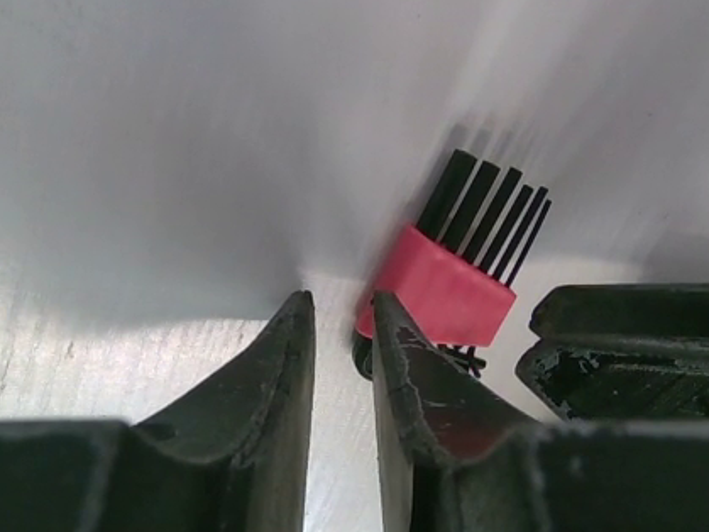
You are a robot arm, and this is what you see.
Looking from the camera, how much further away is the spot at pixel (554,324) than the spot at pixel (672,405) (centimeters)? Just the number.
3.2
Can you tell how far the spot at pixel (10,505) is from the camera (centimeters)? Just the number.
3.3
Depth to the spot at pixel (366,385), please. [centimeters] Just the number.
17.6
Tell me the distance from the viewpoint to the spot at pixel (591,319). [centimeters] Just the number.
16.2
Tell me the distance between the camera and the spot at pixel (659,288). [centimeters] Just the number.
15.6
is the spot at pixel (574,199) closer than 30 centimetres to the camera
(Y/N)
Y
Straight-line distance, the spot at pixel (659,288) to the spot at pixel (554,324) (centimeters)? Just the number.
2.6
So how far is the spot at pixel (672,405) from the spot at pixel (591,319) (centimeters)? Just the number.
3.2
